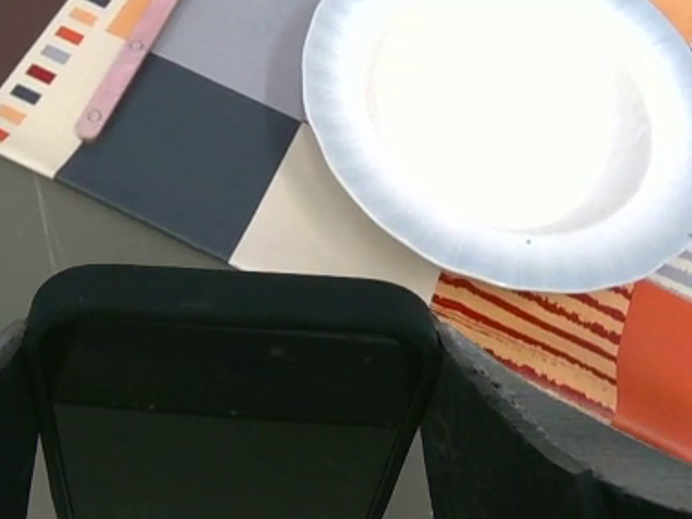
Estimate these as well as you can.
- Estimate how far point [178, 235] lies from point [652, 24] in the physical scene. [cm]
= 27.2
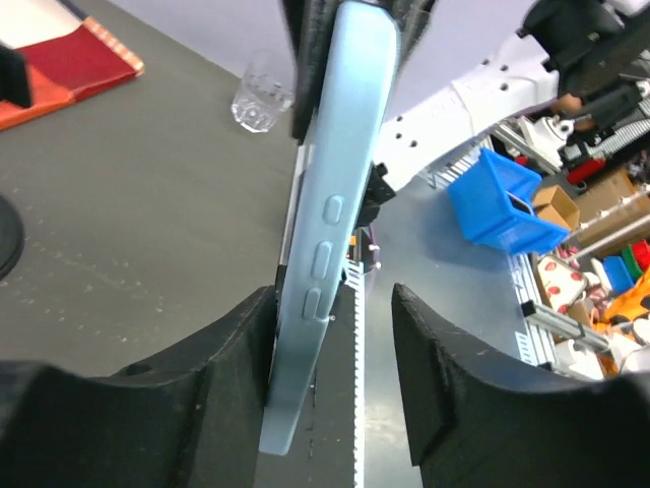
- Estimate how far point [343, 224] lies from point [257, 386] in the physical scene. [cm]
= 5.7
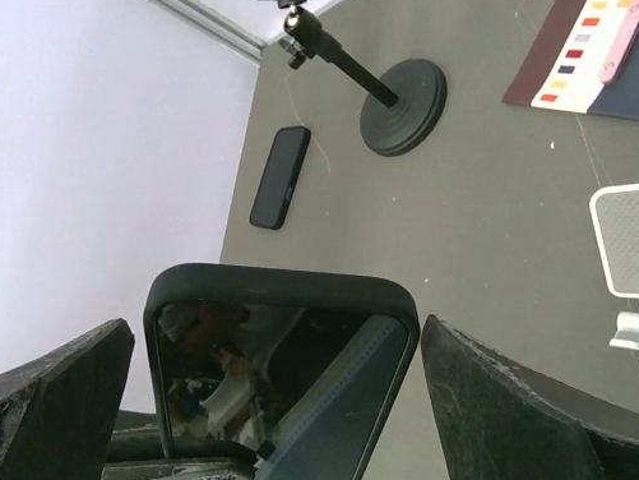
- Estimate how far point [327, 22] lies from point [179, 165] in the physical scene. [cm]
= 32.1
